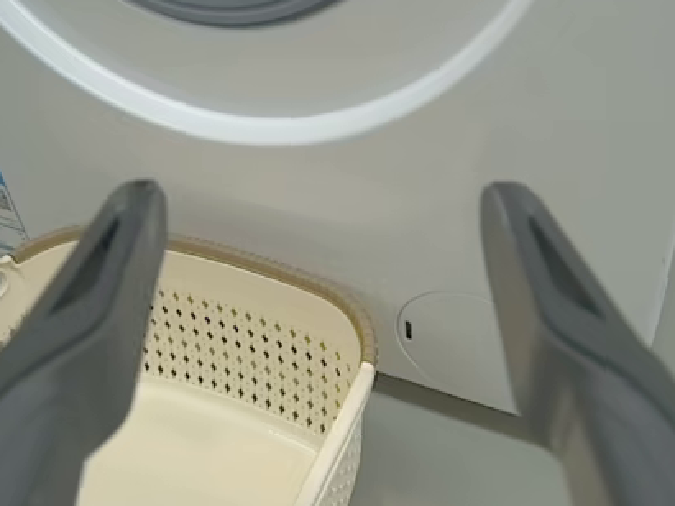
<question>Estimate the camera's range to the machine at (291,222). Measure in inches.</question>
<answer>21.1 in</answer>
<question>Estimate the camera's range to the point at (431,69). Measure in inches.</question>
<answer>17.2 in</answer>
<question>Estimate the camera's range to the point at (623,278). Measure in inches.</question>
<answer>18.4 in</answer>
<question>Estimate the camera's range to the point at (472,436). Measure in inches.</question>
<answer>23.7 in</answer>
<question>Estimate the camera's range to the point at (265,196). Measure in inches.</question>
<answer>20.8 in</answer>
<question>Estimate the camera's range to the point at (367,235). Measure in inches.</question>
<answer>20.4 in</answer>
